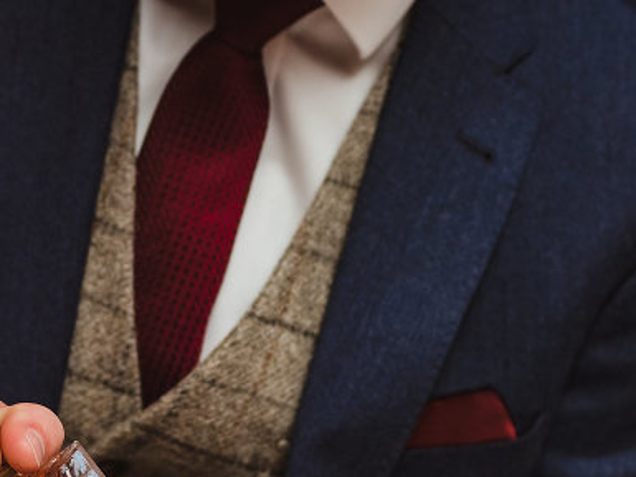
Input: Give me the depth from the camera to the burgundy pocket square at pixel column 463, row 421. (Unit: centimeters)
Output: That's 87.0 centimeters.
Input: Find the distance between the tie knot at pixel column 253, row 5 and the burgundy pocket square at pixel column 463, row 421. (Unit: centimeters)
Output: Approximately 20.2 centimeters.
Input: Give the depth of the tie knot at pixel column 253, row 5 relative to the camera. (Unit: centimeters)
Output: Roughly 85.5 centimeters.
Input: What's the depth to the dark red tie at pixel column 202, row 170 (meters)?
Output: The dark red tie at pixel column 202, row 170 sits about 0.853 meters away.
